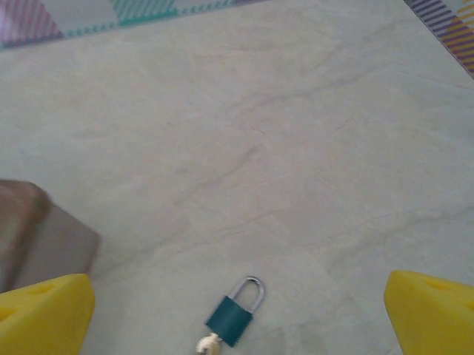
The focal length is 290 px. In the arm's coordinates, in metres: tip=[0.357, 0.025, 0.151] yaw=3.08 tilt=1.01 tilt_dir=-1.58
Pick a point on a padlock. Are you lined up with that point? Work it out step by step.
Padlock: pixel (234, 316)
Spot straight below the gripper: (254, 325)
Offset right in the picture: about -0.013 m
Offset up in the picture: about 0.004 m
Picture right, in the arm's axes = (cos(yaw), sin(yaw)) = (cos(3.08), sin(3.08)) = (-0.998, 0.062)
Picture up, in the arm's axes = (-sin(yaw), cos(yaw)) = (-0.062, -0.998)
Move = offset right * picture right + offset up * picture up = -0.013 * (-0.998, 0.062) + 0.004 * (-0.062, -0.998) = (0.013, -0.005) m
Target = tip + move = (0.357, 0.025) + (0.013, -0.005) = (0.370, 0.020) m
Distance to move = sqrt(0.013^2 + (-0.005)^2) = 0.014 m
Lined up (within 0.02 m)? 0.014 < 0.02, so yes
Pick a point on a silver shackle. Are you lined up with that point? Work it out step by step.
Silver shackle: pixel (253, 288)
Spot straight below the gripper: (254, 325)
Offset right in the picture: about 0.000 m
Offset up in the picture: about 0.025 m
Picture right, in the arm's axes = (cos(yaw), sin(yaw)) = (cos(3.08), sin(3.08)) = (-0.998, 0.062)
Picture up, in the arm's axes = (-sin(yaw), cos(yaw)) = (-0.062, -0.998)
Move = offset right * picture right + offset up * picture up = 0.000 * (-0.998, 0.062) + 0.025 * (-0.062, -0.998) = (-0.002, -0.025) m
Target = tip + move = (0.357, 0.025) + (-0.002, -0.025) = (0.355, 0.000) m
Distance to move = sqrt((-0.002)^2 + (-0.025)^2) = 0.025 m
Lined up (within 0.02 m)? 0.025 >= 0.02, so no
